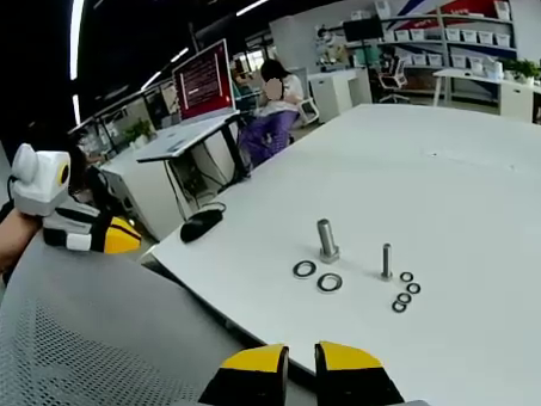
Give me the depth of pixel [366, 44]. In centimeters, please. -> About 345.6 cm.
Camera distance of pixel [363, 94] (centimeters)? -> About 384.5 cm.
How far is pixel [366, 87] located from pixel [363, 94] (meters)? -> About 0.139 m.
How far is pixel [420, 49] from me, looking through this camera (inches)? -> About 147.8 in.
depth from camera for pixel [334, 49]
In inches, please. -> About 163.0 in.
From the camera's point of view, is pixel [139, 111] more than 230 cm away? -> Yep.
